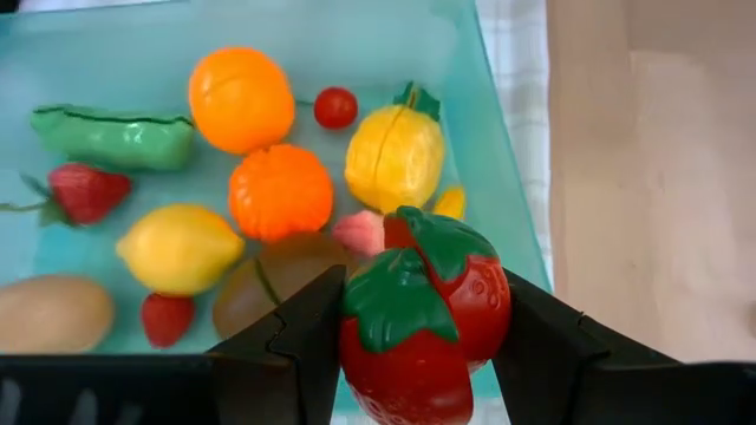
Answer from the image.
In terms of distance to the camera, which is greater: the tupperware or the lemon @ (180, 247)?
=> The tupperware.
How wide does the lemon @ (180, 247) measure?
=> Approximately 4 centimetres.
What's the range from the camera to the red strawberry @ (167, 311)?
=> Approximately 18 centimetres.
